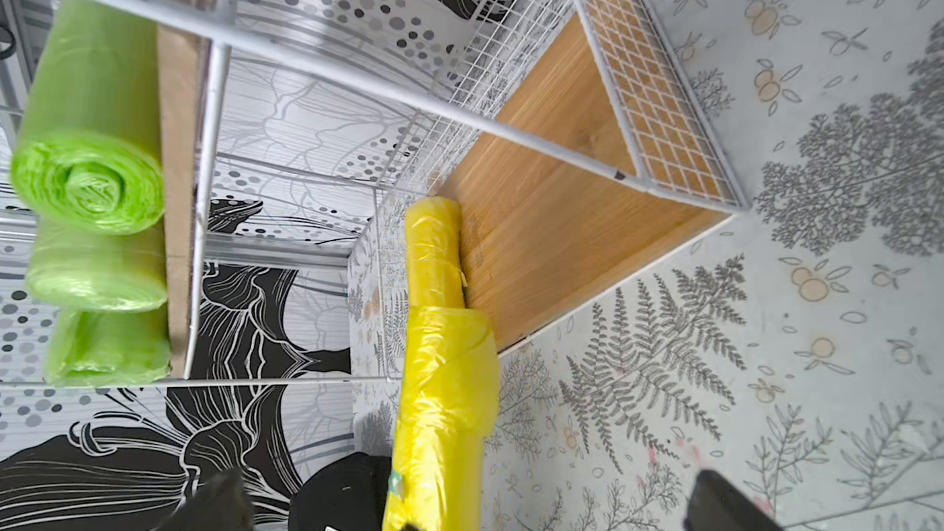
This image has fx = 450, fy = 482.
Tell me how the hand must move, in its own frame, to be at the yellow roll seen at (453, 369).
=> Left 0.9 centimeters, then down 7.3 centimeters, then forward 11.8 centimeters
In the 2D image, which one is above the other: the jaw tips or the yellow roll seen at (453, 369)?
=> The yellow roll seen at (453, 369)
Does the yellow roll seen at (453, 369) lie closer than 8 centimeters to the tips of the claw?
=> No
